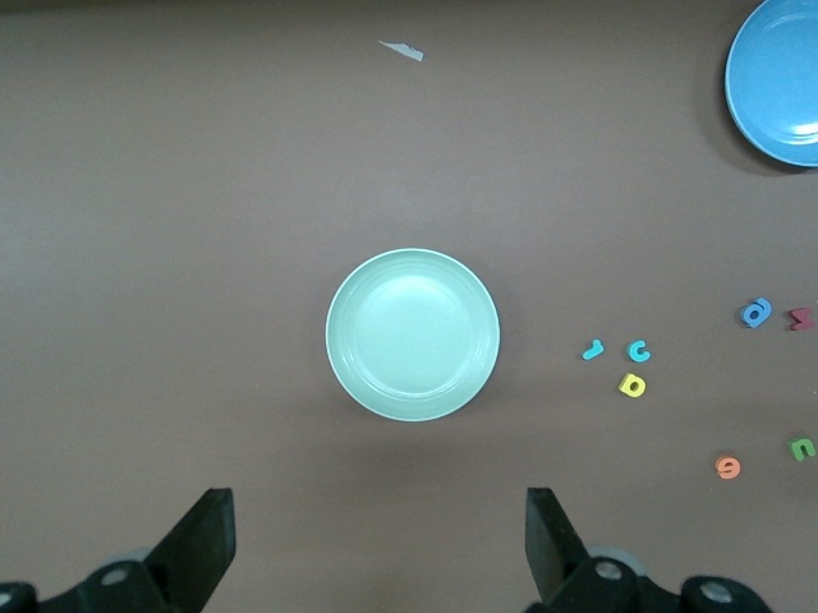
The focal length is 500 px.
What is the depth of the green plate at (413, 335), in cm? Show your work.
Actual size ~ 19.6 cm
Edge pixels: (335, 296), (490, 374)
Apparent size = sqrt((490 - 335)**2 + (374 - 296)**2) = 174 px
Distance from the camera = focal length * actual size / apparent size = 500 * 19.6 / 174 = 56.3 cm
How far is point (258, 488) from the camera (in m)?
0.60
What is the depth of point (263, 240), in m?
0.58
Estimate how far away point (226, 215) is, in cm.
58.5
